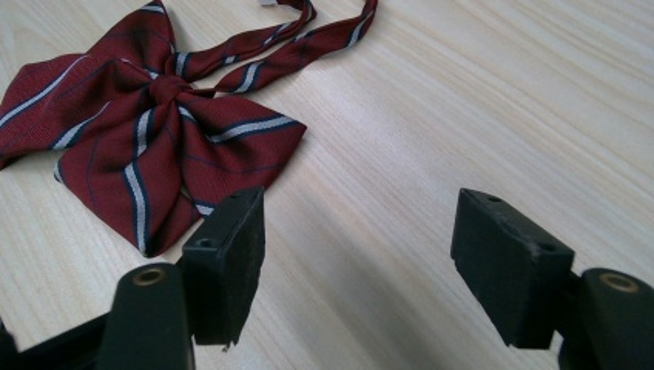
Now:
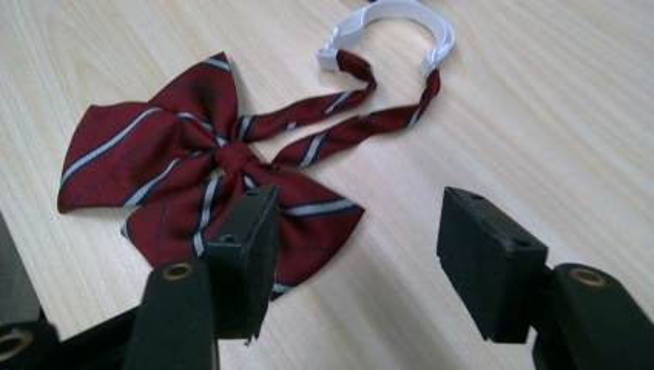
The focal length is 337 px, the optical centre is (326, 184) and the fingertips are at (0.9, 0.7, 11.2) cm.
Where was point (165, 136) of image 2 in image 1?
[98, 77]
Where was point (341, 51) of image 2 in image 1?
out of view
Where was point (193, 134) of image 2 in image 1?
[126, 73]
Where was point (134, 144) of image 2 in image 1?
[65, 87]
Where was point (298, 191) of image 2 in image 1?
[235, 113]
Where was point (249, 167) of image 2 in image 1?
[182, 95]
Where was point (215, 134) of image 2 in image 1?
[147, 70]
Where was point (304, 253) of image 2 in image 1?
[244, 175]
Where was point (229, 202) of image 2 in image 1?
[162, 132]
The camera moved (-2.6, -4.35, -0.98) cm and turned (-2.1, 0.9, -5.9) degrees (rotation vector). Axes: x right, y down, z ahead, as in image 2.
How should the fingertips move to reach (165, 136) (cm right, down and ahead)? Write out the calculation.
In image 1: (98, 77)
Lens distortion: small
Corrected for the turn = (98, 77) rotated by (2.1, -0.9, 5.9) degrees = (100, 38)
Disparity in y = 38 − 136 = -98 px
Pixels from centre = 38 − 184 = -146 px
Depth = (focal length × move down − pixels from centre × move ahead) ÷ disparity = (337 × (-4.35) − (-146) × (-0.98)) ÷ (-98) = (-1465.95 − 143.08) ÷ (-98) = -1609.03 ÷ (-98) = 16.4 cm
Right of the camera = (x − centre x) × depth ÷ focal length = (165 − 326) × 16.4 ÷ 337 = -7.8 cm
Down from the camera = (y − centre y) × depth ÷ focal length = (136 − 184) × 16.4 ÷ 337 = -2.3 cm
From the fingertips = (right, down, depth) − fingertips = (-7.8, -2.3, 16.4) − (0.9, 0.7, 11.2) = (-8.7, -3.0, 5.2) cm
Between the fingers? no
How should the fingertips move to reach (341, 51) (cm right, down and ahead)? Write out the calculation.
In image 1: out of view, so can't triangulate
Depth ≈ 18.2 cm
Right of the camera = (x − centre x) × depth ÷ focal length = (341 − 326) × 18.2 ÷ 337 = 0.8 cm
Down from the camera = (y − centre y) × depth ÷ focal length = (51 − 184) × 18.2 ÷ 337 = -7.2 cm
From the fingertips = (right, down, depth) − fingertips = (0.8, -7.2, 18.2) − (0.9, 0.7, 11.2) = (-0.1, -7.9, 7.0) cm
Between the fingers? no
